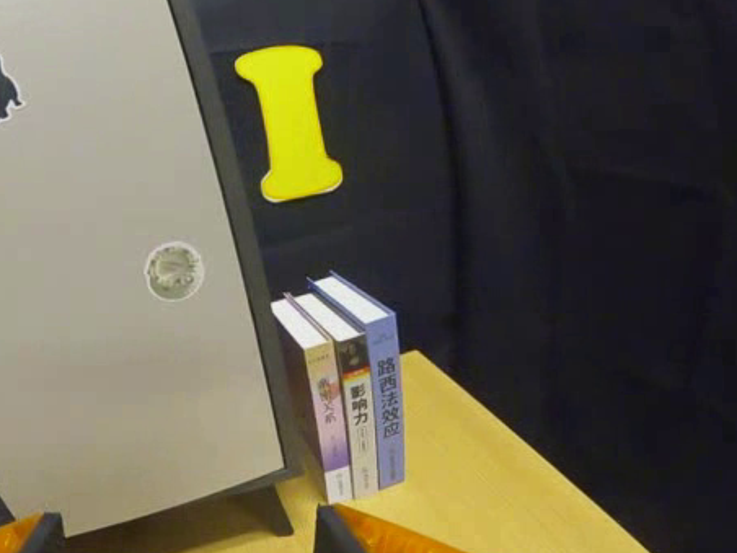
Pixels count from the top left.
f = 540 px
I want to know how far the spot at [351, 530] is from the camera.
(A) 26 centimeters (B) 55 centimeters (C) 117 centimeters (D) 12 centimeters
D

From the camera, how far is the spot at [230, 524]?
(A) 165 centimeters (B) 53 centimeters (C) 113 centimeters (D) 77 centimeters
B

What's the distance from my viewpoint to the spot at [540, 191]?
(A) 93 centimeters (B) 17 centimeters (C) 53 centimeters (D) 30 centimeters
A

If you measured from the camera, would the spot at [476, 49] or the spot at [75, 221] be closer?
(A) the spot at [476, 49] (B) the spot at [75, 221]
B

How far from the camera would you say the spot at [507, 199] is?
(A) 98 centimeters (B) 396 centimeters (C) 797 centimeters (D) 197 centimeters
A

